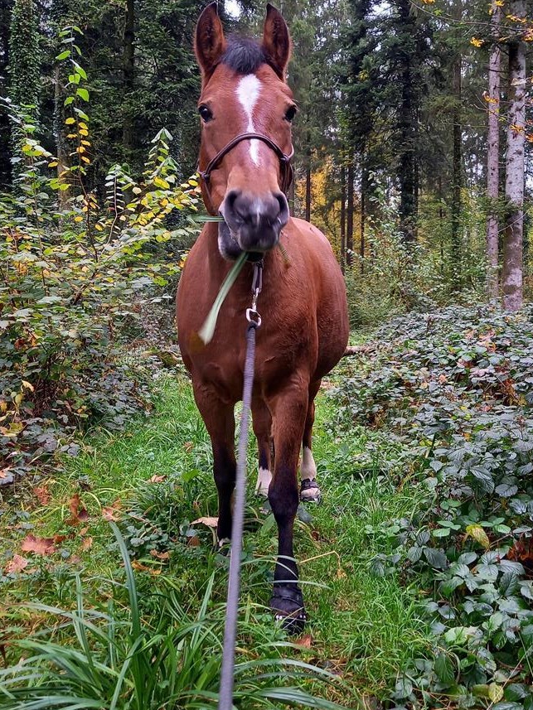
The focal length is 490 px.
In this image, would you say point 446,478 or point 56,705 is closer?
point 56,705

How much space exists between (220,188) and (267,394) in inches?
39.4

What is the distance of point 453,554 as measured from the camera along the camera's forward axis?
93.4 inches

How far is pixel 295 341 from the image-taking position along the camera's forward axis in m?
2.39

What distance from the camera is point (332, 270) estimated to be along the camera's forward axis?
3.90 metres

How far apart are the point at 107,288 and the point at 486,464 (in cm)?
397

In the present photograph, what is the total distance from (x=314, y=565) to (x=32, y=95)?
15610mm

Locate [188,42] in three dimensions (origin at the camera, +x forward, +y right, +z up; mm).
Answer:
(13729, -2175, 8843)

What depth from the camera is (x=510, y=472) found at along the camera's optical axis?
8.03ft

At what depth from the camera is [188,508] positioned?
3.24 metres

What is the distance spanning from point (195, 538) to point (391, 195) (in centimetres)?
1713

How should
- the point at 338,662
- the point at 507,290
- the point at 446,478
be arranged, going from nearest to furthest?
the point at 338,662, the point at 446,478, the point at 507,290

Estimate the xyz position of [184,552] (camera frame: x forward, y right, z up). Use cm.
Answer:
(276, -44, -107)

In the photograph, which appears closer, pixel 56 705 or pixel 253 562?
pixel 56 705

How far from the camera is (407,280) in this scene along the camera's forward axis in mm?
11919

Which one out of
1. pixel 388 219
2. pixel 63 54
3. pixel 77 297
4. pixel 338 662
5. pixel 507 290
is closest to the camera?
pixel 338 662

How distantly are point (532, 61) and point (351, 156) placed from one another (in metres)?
8.13

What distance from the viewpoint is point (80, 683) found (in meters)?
1.70

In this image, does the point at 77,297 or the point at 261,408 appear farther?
the point at 77,297

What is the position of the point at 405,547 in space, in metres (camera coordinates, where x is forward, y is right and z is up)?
(2.64, 0.76, -1.03)

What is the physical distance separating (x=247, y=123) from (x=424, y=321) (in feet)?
22.2

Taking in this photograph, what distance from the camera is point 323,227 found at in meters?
29.1

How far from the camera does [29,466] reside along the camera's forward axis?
3876mm
